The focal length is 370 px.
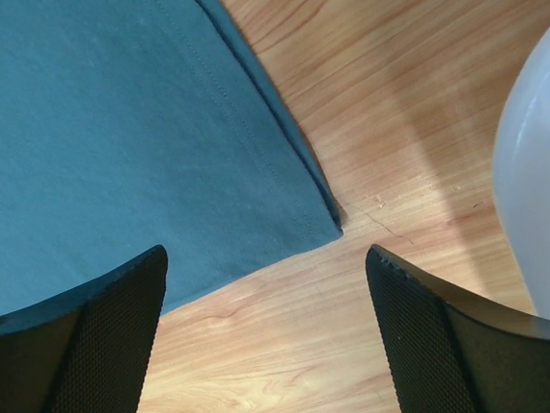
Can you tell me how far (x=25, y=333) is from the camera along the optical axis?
6.5 cm

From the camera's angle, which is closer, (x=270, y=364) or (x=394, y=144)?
(x=394, y=144)

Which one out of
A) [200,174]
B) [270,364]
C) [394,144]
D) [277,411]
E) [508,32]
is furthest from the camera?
[277,411]

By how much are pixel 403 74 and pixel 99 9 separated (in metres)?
0.143

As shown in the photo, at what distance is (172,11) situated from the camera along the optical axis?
166 mm

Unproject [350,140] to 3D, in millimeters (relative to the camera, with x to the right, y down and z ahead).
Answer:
(36, -31, 177)

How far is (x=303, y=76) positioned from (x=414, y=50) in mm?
47

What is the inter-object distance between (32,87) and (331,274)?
0.641 ft

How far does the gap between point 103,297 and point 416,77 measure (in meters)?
0.145

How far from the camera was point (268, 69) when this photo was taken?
17.0cm

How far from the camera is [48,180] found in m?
0.226

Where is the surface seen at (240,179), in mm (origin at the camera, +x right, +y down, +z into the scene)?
(-18, -14, 198)

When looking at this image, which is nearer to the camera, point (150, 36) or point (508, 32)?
point (508, 32)

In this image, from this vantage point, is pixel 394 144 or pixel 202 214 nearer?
pixel 394 144

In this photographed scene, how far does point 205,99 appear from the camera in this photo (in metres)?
0.182

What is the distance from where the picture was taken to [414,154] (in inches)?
6.82

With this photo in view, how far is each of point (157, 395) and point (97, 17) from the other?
0.281m

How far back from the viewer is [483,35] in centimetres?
14.6

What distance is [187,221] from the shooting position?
217mm

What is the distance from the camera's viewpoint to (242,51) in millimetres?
168

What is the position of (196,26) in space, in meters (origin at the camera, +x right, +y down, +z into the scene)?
(-0.036, -0.081, 0.167)

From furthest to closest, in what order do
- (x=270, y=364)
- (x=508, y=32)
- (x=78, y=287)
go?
1. (x=270, y=364)
2. (x=508, y=32)
3. (x=78, y=287)

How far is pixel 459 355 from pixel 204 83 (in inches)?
6.02
